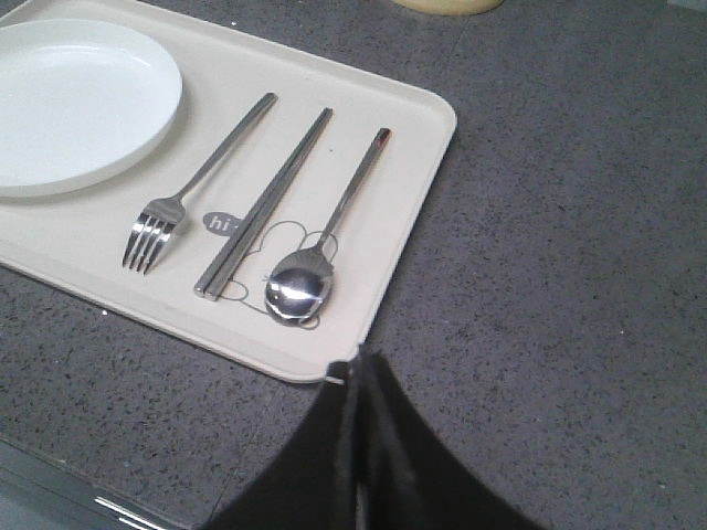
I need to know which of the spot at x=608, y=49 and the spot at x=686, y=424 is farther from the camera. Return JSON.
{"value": "spot at x=608, y=49"}
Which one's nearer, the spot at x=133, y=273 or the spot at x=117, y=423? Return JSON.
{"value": "spot at x=117, y=423"}
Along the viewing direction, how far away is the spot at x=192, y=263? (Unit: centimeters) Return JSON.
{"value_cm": 33.4}
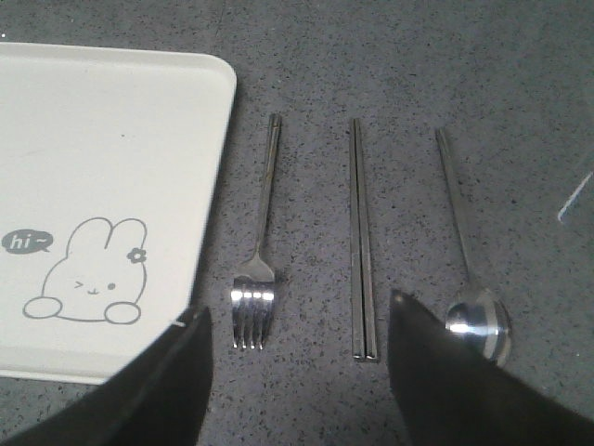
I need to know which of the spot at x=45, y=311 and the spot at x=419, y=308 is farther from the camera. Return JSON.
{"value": "spot at x=45, y=311"}
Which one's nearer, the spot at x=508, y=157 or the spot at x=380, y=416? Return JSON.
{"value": "spot at x=380, y=416"}
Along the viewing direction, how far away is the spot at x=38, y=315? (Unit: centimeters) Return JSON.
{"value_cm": 26.5}
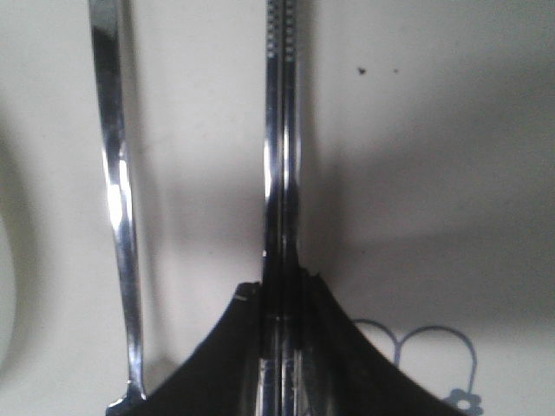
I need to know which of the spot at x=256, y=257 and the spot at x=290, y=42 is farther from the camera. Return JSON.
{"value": "spot at x=256, y=257"}
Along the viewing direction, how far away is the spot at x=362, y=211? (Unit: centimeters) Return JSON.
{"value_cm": 12.1}
